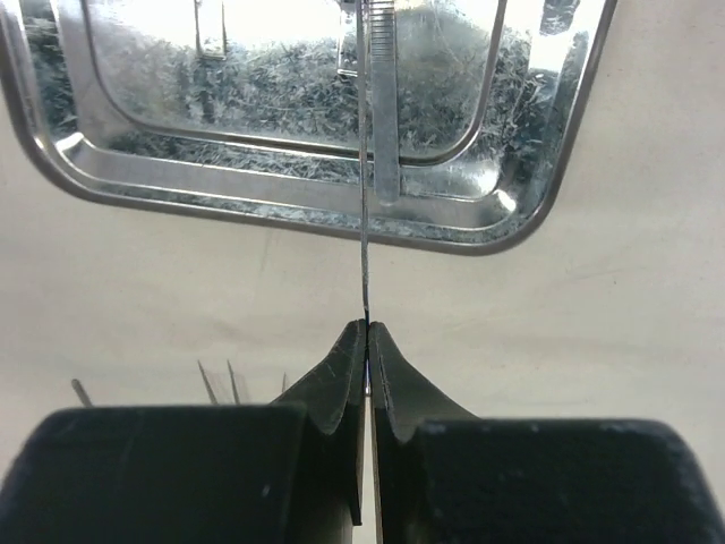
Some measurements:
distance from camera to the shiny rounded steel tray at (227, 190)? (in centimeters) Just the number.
21.4
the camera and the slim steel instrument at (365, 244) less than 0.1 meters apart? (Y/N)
N.
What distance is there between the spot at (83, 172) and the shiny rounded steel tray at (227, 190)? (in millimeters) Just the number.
74
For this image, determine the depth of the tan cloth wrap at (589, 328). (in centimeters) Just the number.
22.5
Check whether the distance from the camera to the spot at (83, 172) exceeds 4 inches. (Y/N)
Y.
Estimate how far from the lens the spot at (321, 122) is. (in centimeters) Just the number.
19.4
